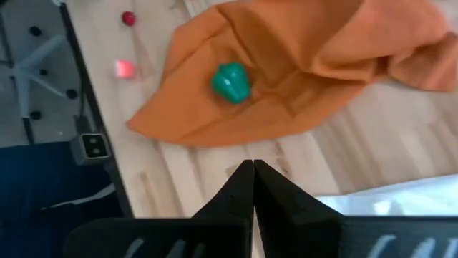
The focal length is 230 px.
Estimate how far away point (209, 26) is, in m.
0.33
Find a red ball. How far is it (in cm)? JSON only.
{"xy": [127, 16], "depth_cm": 38.9}
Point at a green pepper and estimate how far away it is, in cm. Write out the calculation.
Position in the image: (230, 81)
Opposite edges: (226, 64), (234, 103)
Size in pixels = √((234 − 226)² + (103 − 64)²) = 40 px
Physical size ≈ 5.2 cm
Depth = focal length × physical size / size in pixels = 230 × 5.2 / 40 = 29.9 cm
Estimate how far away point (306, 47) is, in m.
0.27
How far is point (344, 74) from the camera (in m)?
0.26
